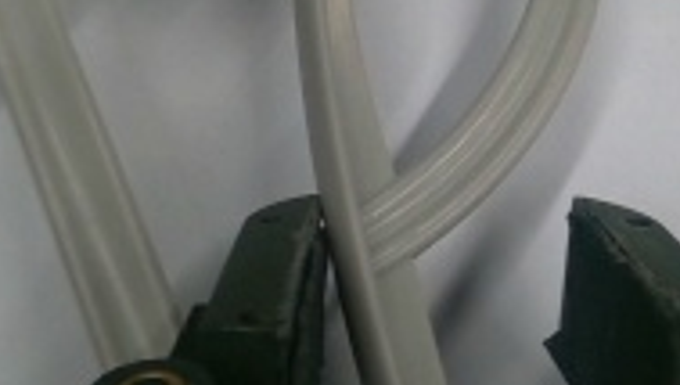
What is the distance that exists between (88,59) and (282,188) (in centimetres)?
4.2

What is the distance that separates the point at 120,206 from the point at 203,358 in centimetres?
2.2

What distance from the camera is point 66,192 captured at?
86mm

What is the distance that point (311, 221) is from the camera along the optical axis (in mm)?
94

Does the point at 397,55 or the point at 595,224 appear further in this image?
the point at 397,55

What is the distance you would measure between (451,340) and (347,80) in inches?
1.60

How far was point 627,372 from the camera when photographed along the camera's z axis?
0.078 meters

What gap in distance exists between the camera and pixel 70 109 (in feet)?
0.292

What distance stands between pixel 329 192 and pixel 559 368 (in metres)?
0.040

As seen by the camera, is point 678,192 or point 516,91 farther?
point 678,192

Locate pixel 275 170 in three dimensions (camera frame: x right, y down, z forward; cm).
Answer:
(-1.0, -0.3, 12.9)

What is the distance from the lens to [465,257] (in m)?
0.113

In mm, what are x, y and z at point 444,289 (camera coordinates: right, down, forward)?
(16, 14, 115)

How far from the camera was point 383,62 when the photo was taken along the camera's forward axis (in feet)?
0.445

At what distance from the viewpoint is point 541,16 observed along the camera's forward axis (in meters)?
0.103

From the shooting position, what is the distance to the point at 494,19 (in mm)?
139

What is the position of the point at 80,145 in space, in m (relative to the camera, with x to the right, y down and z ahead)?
(-0.028, -0.005, 0.088)

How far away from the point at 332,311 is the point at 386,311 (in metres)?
0.010

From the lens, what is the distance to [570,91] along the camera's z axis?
133 mm

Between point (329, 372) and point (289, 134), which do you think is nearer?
point (329, 372)

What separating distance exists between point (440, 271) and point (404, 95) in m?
0.032
